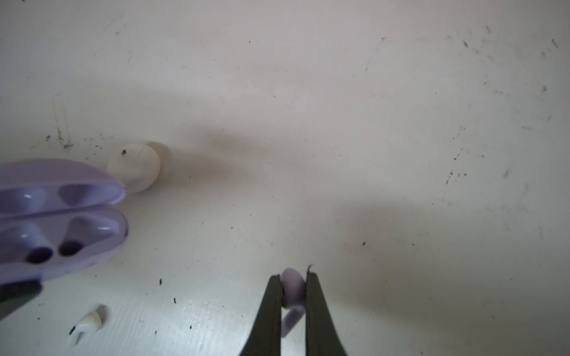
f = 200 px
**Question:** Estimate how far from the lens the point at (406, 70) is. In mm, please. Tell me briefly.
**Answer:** Close to 238 mm.

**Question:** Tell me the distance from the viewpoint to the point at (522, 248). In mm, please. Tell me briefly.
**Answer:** Estimated at 174 mm.

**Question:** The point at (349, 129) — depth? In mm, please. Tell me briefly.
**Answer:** The point at (349, 129) sits about 219 mm away.

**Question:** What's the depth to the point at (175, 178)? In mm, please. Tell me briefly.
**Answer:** The depth is 214 mm.

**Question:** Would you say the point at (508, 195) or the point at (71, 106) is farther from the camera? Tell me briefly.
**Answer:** The point at (71, 106) is farther.

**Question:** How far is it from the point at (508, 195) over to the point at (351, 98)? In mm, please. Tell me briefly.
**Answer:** I'd say 174 mm.

